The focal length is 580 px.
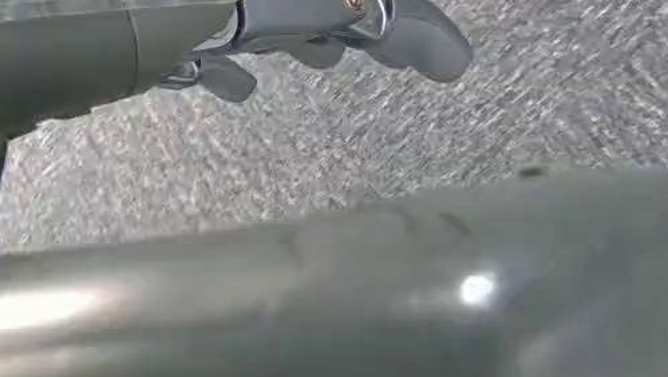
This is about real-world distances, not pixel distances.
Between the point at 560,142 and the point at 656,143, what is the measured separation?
8.7 centimetres

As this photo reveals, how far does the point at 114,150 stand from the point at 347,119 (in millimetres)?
390

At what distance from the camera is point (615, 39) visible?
1.884 ft

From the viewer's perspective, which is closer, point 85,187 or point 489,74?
point 489,74

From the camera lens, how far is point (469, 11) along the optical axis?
0.645 metres

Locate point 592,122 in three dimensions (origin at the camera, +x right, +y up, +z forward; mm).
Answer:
(258, 66, 576)

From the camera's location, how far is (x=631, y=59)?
0.566m

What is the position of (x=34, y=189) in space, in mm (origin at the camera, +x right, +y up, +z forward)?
(-498, -2, 945)

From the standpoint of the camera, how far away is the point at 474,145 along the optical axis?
62.8cm

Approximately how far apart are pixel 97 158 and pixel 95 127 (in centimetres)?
4.9

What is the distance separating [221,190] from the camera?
0.776m

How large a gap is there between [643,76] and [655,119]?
4.4 cm

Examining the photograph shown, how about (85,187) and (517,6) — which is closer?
(517,6)

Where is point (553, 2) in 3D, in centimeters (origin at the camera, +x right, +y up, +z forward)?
(23.0, 19.5, 60.5)

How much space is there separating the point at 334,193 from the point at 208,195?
0.191 m

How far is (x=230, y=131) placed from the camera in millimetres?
777

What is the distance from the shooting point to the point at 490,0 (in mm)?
635

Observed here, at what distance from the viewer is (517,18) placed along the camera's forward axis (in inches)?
24.40

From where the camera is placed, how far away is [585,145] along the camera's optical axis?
1.892ft

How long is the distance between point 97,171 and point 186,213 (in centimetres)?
19.3
